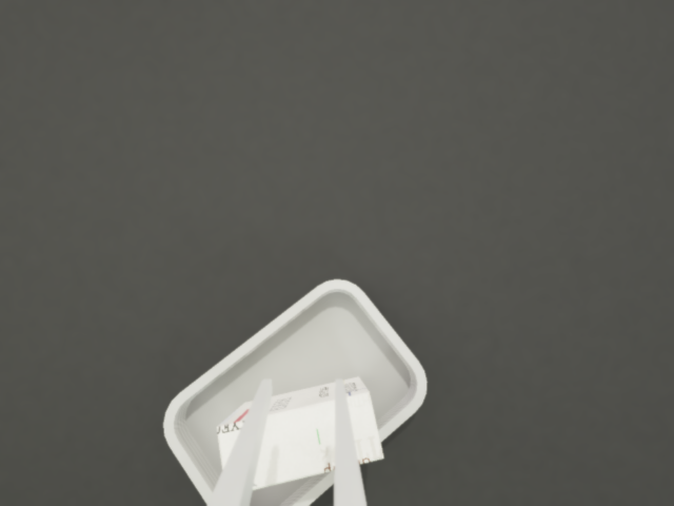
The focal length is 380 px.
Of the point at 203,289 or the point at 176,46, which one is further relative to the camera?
the point at 176,46

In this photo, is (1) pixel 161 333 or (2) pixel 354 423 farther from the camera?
(1) pixel 161 333

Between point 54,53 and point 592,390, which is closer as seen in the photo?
point 592,390

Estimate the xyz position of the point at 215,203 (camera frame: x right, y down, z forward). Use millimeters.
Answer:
(-78, -31, 241)

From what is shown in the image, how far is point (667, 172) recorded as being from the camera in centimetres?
25.4

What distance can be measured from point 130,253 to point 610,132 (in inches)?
12.95

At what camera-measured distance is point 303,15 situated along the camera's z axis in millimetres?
272

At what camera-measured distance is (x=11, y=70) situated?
0.257 m

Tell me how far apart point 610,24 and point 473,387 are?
28.1 cm

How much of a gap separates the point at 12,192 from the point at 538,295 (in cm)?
34.0

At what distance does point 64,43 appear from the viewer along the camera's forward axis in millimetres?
263

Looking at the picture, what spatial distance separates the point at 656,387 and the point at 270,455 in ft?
0.753

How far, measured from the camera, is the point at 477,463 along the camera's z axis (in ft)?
0.701

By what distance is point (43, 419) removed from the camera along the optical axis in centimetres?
21.3

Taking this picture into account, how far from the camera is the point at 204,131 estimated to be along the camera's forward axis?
0.252 m

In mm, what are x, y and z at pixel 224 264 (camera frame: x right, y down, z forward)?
(-70, 7, 234)

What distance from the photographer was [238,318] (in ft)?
0.745
